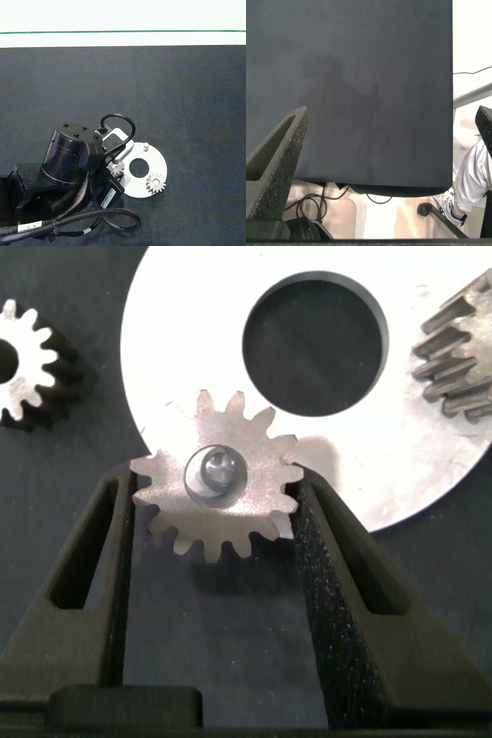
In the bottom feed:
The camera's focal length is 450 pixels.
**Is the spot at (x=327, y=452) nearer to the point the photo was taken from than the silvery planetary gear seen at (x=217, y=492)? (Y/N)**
N

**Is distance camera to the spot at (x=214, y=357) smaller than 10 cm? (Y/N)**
N

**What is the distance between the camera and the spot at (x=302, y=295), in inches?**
roughly 6.6 in

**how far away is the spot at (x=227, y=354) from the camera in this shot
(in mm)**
roughly 161 mm

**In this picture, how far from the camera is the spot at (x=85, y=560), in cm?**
roughly 8.8 cm

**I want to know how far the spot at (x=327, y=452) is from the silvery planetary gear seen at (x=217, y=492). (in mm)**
roughly 69 mm

